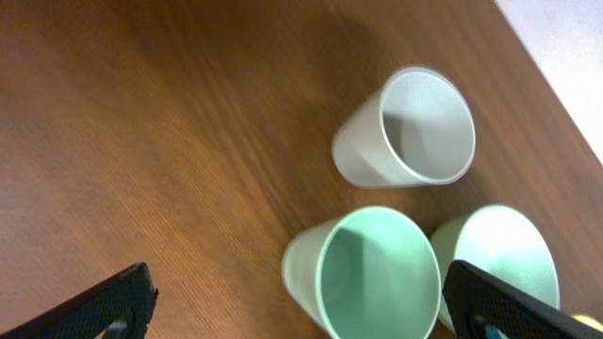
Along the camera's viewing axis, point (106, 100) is 20.6cm out.
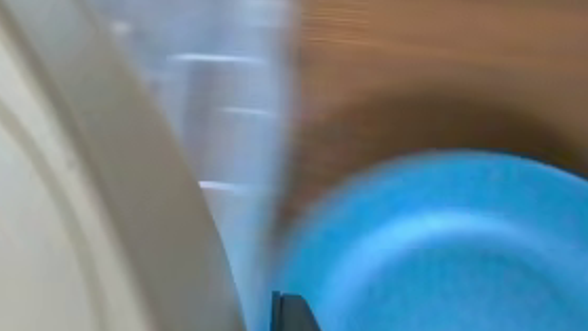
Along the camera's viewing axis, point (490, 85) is 37.5cm out.
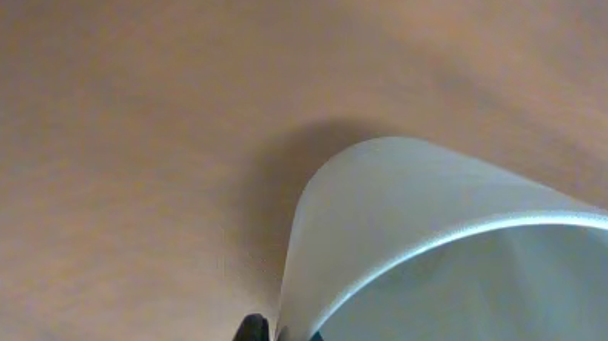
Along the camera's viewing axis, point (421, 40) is 28.9cm out.
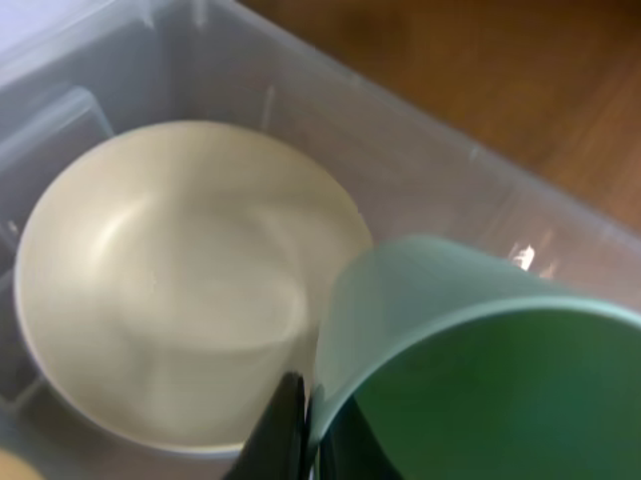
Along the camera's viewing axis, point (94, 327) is 24.6cm out.
